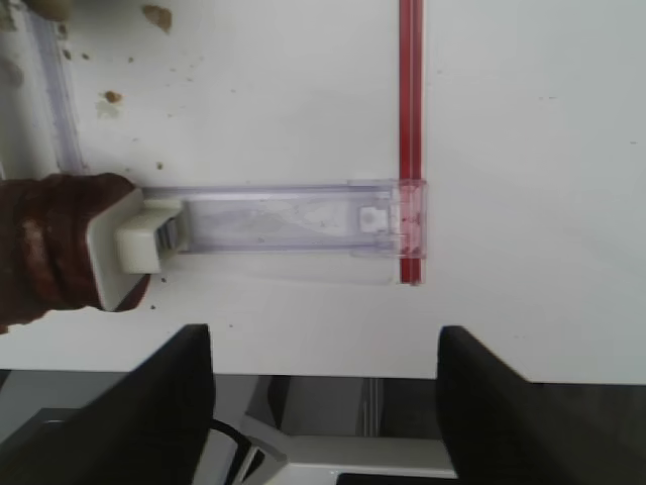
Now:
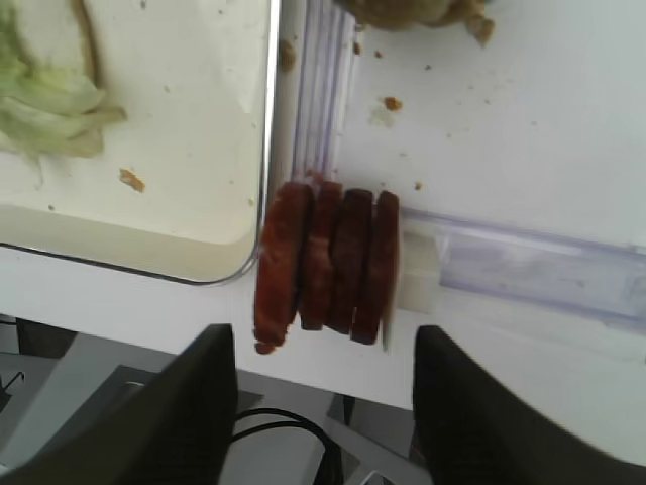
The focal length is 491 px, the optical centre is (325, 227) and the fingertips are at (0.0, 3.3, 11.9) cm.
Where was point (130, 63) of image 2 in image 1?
out of view
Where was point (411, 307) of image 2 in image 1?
[134, 269]
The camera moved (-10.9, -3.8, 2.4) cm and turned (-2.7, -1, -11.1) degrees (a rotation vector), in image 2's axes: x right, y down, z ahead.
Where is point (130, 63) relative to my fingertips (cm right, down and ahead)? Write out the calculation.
Same point in image 1: out of view, so can't triangulate
Depth ~ 21.6 cm
Right of the camera = (x - centre x) * depth / focal length = (130 - 325) * 21.6 / 491 = -8.6 cm
Down from the camera = (y - centre y) * depth / focal length = (63 - 227) * 21.6 / 491 = -7.2 cm
Offset = (right, down, depth) - fingertips = (-8.6, -7.2, 21.6) - (0.0, 3.3, 11.9) = (-8.6, -10.5, 9.7) cm
Between the fingers? no
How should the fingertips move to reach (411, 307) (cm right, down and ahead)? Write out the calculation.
Same point in image 1: (134, 269)
Lens distortion: small
With the camera's turn undone = (134, 269) rotated by (2.7, 1, 11.1) degrees = (142, 209)
Shift in x = 142 - 411 = -269 px
Pixels from centre = 142 - 325 = -183 px
Depth = (focal length * move right - pixels from centre * move ahead) / shift = (491 * (-10.9) - (-183) * 2.4) / (-269) = (-5351.9 - (-439.2)) / (-269) = -4912.7 / (-269) = 18.3 cm
Right of the camera = (x - centre x) * depth / focal length = (411 - 325) * 18.3 / 491 = 3.2 cm
Down from the camera = (y - centre y) * depth / focal length = (307 - 227) * 18.3 / 491 = 3.0 cm
Offset = (right, down, depth) - fingertips = (3.2, 3.0, 18.3) - (0.0, 3.3, 11.9) = (3.2, -0.3, 6.4) cm
Between the fingers? no
